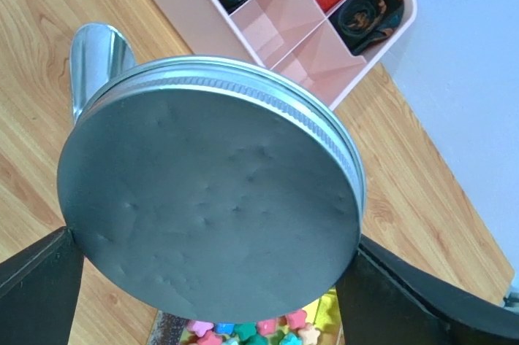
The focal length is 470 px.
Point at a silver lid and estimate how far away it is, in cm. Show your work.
Position in the image: (210, 195)
Endpoints: (59, 165), (364, 212)
Size in pixels = sqrt((364 - 59)**2 + (212 - 165)**2) = 309 px
Real size ~ 7.8 cm
Depth = focal length * real size / size in pixels = 470 * 7.8 / 309 = 11.9 cm
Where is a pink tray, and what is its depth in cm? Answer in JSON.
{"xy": [270, 27], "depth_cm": 50.9}
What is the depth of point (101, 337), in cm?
39.0
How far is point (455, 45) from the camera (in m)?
0.526
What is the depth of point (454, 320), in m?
0.074
